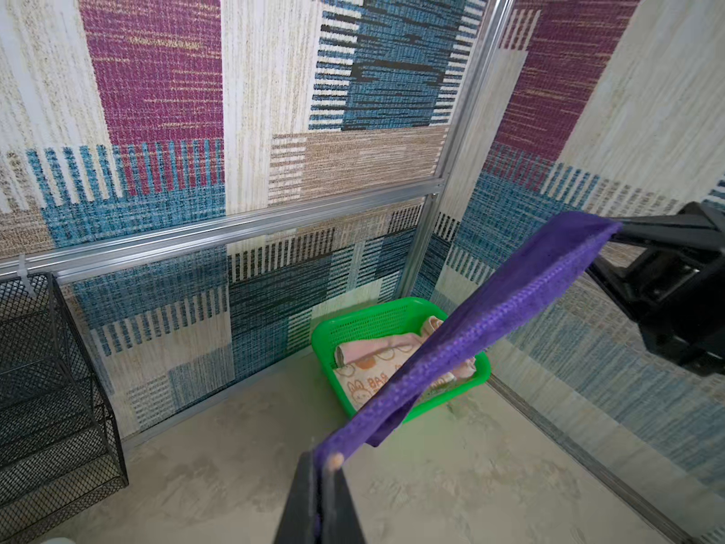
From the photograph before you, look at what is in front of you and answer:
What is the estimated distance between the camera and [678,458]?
0.65m

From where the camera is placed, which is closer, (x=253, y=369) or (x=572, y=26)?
(x=572, y=26)

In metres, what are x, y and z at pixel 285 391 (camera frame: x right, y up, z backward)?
(-0.178, -0.251, -0.676)

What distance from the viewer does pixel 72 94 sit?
0.26 m

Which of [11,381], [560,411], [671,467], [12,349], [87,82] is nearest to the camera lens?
[87,82]

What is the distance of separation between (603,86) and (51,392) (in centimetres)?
99.2

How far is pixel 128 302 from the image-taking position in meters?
0.42

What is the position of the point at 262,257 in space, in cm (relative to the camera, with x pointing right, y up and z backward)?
(-19.4, 2.6, -56.0)

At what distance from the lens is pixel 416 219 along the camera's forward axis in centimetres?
86.7

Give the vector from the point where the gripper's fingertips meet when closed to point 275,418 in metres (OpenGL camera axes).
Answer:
(-0.170, -0.237, -0.529)

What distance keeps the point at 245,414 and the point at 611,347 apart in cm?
73.8

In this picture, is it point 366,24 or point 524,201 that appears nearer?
point 366,24

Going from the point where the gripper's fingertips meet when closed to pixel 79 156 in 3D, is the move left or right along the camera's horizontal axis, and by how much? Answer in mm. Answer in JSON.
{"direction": "left", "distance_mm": 295}

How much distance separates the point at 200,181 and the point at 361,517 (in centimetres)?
57.7

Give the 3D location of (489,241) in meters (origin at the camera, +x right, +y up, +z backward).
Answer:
(0.297, 0.071, -0.785)

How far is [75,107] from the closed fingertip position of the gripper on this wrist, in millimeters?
386

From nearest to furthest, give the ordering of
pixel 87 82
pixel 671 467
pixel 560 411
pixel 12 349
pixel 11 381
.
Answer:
pixel 87 82, pixel 12 349, pixel 11 381, pixel 671 467, pixel 560 411

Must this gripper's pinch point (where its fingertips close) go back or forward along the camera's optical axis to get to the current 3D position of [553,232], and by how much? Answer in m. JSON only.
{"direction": "forward", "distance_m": 0.148}

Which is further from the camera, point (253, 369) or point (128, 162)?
point (253, 369)

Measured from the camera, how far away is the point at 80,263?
1.039 feet

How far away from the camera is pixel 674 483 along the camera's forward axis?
2.201 ft

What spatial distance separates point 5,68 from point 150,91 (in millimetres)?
116

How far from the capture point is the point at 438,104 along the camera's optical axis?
2.190 feet

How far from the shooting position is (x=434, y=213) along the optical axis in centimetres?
86.0

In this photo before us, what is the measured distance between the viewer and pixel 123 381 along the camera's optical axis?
18.87 inches

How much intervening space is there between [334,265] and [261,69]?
16.65 inches

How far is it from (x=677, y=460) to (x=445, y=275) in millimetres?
524
